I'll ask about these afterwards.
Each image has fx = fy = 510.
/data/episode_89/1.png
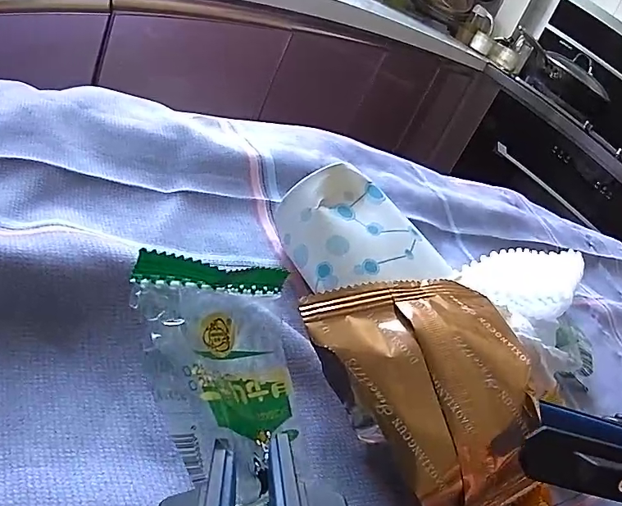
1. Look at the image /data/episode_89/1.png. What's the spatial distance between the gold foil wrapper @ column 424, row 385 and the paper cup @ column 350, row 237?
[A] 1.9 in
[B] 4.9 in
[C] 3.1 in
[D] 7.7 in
C
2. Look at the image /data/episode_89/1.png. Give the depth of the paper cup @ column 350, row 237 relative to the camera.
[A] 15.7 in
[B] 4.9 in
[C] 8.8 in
C
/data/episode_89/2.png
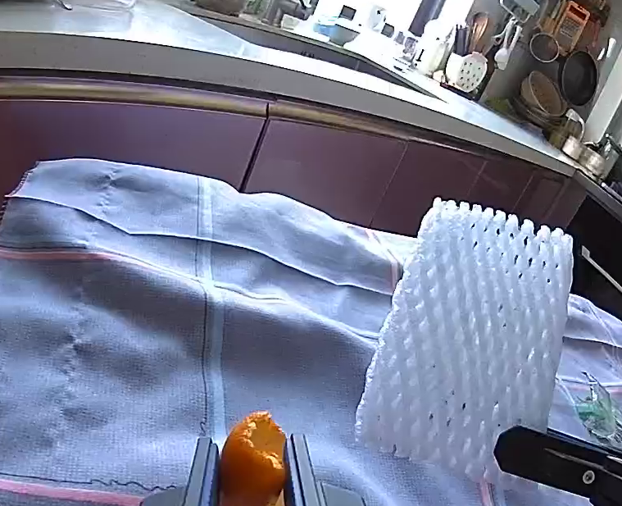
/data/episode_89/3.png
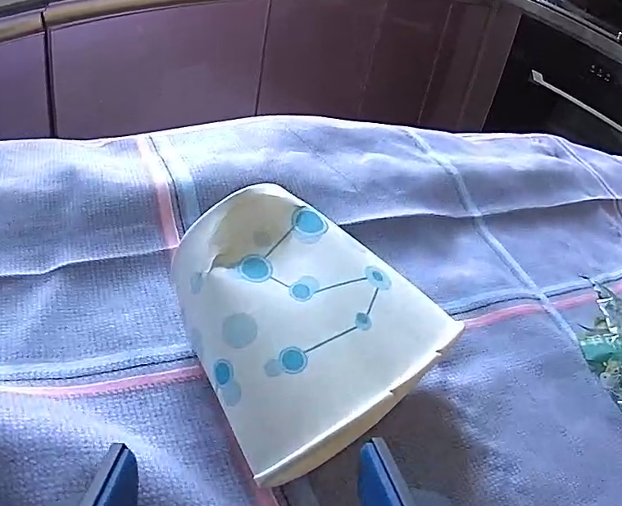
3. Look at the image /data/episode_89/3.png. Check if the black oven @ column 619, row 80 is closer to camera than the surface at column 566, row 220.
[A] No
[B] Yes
A
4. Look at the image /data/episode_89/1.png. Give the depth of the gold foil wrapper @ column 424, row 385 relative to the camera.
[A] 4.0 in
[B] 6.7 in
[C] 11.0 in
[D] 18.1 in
B
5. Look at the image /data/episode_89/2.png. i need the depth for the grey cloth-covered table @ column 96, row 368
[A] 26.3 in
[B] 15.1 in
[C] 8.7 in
C
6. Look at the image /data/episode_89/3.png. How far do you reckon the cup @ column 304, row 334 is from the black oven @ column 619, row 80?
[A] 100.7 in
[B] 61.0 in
B
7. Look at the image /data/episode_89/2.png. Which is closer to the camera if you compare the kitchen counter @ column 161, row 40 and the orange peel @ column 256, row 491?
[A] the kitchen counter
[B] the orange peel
B
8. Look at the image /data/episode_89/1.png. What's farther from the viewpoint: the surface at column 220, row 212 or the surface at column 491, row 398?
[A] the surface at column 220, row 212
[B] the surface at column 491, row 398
A
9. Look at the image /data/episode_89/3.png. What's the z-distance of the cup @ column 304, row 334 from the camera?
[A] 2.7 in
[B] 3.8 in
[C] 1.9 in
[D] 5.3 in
D
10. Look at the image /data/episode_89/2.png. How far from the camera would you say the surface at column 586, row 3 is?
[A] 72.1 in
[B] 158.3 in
A
